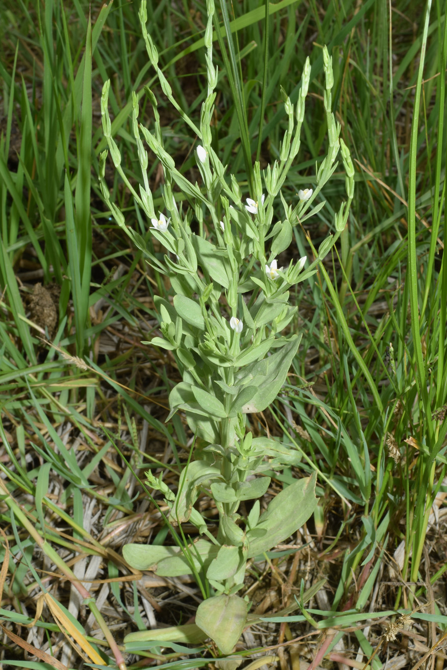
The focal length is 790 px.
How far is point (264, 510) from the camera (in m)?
0.349
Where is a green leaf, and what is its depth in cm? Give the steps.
Location: (170, 557)
Edges: (124, 559), (216, 554)
Size in the image = √((216 − 124)² + (559 − 554)²) = 92 px
Real size ≈ 3.9 cm
Distance from the camera = focal length × real size ÷ size in the image = 790 × 3.9 ÷ 92 = 33.5 cm
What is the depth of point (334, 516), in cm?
38.1
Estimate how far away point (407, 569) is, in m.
0.345
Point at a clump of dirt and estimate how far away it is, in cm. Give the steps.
Location: (45, 307)
Edges: (40, 284), (50, 339)
Size in the image = √((50 − 40)² + (339 − 284)²) = 56 px
Real size ≈ 3.0 cm
Distance from the camera = focal length × real size ÷ size in the image = 790 × 3.0 ÷ 56 = 42.3 cm
